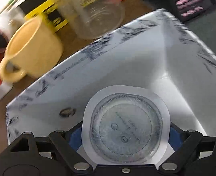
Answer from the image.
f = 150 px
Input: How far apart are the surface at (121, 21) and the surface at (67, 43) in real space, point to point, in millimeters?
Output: It's about 107 millimeters.
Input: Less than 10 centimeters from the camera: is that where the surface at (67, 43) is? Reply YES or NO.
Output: NO
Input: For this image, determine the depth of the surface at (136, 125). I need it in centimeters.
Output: Around 12.3 centimeters.
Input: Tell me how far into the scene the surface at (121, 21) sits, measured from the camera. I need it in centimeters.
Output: 23.8 centimeters.
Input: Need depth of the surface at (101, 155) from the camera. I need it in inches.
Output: Maybe 4.5 inches.
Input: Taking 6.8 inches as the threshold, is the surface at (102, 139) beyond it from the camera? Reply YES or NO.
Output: NO
